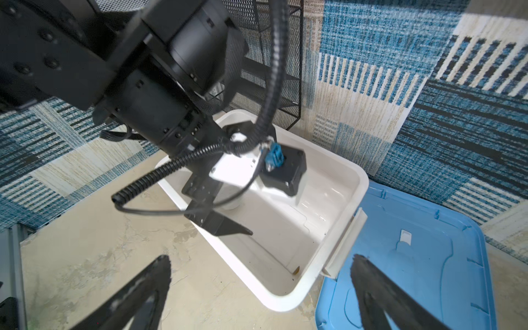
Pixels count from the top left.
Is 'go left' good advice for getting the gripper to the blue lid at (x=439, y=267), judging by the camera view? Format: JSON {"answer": "no"}
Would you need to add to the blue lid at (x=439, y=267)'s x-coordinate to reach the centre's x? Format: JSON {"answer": "no"}
